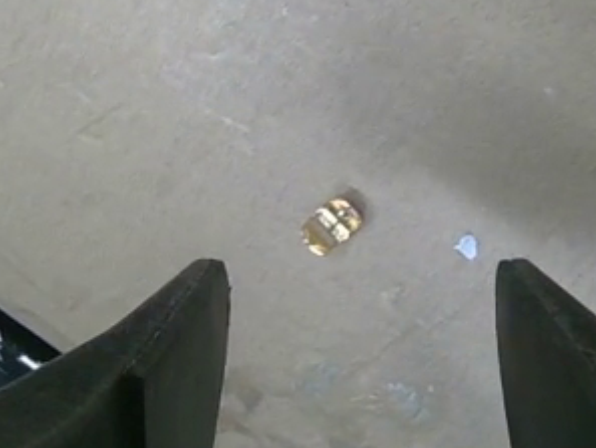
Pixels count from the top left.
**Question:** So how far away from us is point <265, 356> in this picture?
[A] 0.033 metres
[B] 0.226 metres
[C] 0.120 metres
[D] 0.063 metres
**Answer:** B

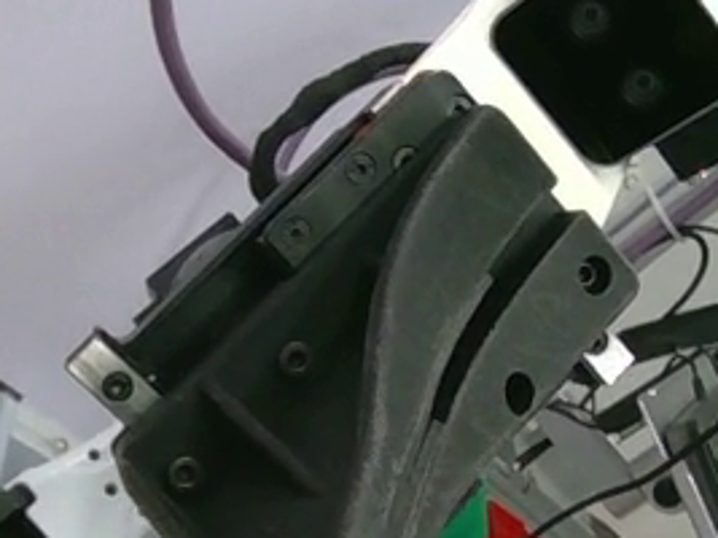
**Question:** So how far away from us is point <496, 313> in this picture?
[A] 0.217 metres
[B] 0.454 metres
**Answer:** A

